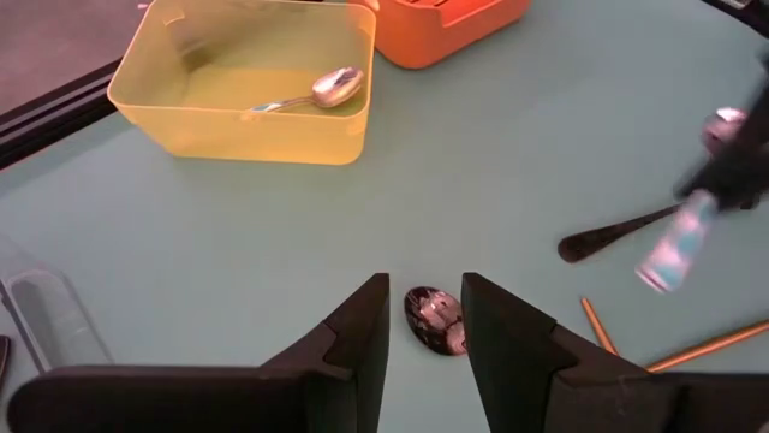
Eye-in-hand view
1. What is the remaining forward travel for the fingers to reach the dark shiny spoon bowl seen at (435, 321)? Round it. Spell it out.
Twelve centimetres
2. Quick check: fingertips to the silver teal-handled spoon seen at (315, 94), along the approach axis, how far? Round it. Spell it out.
Twenty-six centimetres
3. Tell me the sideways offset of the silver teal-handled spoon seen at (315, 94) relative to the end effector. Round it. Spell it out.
Left: eight centimetres
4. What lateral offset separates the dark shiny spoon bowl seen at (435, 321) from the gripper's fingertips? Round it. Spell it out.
Right: two centimetres
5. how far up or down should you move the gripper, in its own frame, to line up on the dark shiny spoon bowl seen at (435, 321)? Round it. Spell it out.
Down: nine centimetres
